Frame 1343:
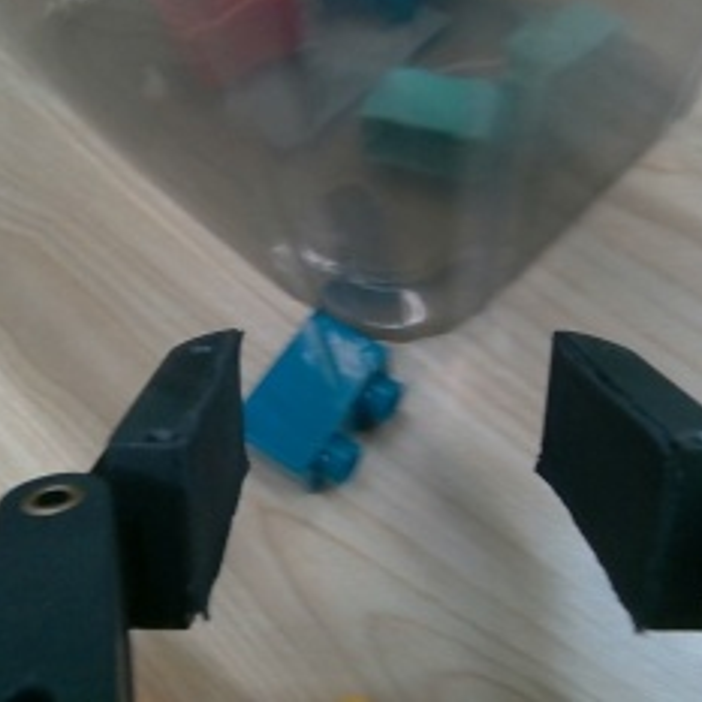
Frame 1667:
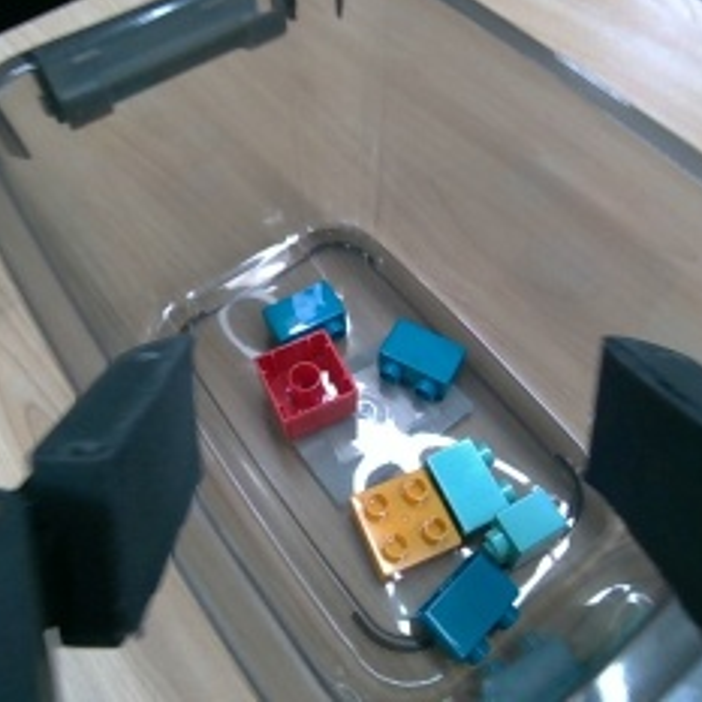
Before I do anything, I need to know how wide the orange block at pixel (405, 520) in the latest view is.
3.0 centimeters
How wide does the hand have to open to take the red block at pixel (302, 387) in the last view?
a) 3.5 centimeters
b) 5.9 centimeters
a
